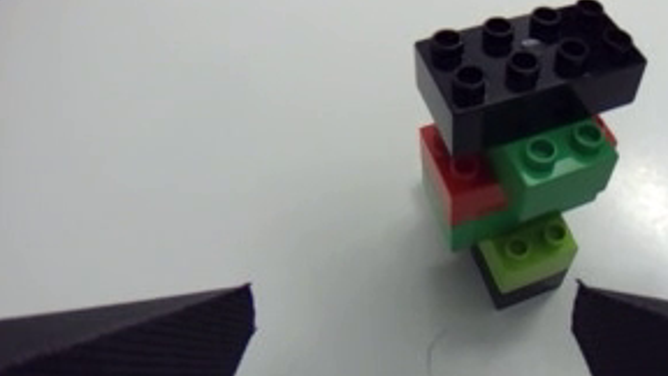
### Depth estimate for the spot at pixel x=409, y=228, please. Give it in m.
I'd say 0.245 metres.

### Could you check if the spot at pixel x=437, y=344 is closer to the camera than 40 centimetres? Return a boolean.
True

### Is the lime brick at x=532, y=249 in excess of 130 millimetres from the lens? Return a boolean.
True

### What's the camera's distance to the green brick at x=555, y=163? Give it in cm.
13.7 centimetres, roughly.

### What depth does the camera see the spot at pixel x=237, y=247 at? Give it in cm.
Somewhere near 25.6 centimetres.

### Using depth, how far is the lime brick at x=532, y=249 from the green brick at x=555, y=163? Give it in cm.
Close to 5.8 centimetres.

